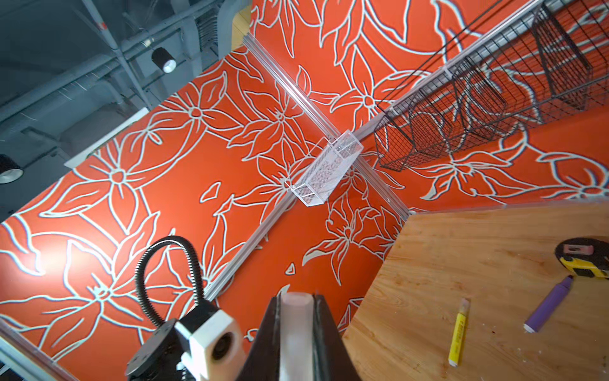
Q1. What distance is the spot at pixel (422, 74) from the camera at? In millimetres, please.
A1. Depth: 520 mm.

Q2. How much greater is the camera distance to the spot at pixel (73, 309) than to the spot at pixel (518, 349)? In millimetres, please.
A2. The spot at pixel (73, 309) is 173 mm farther back.

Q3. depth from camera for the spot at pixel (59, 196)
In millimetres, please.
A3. 580 mm, roughly.

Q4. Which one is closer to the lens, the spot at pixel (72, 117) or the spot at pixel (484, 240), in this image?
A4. The spot at pixel (484, 240) is in front.

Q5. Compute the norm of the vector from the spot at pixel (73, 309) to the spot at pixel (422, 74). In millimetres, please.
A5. About 1047 mm.

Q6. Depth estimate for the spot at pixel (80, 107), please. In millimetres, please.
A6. That's 2034 mm.

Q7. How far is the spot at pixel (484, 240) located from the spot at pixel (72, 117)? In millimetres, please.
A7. roughly 3138 mm

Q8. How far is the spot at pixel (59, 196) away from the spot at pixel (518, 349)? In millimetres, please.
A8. Approximately 1091 mm.

